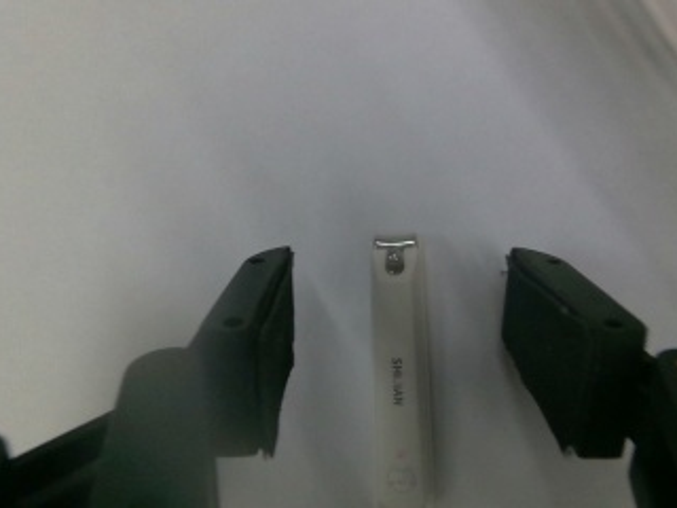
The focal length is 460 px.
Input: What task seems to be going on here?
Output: The gripper seems to be lining up to pick up a small item from a white surface.
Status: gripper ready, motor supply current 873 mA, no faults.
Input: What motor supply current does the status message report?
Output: 873 mA
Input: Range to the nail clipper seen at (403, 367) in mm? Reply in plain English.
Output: The nail clipper seen at (403, 367) sits 114mm from the camera.
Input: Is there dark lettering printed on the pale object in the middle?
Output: Yes, there is dark lettering printed on it.
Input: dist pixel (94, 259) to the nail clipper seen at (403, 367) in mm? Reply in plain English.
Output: The segment joining pixel (94, 259) and the nail clipper seen at (403, 367) has a length of 98mm.
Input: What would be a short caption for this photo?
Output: Nail clipper between gripper jaws
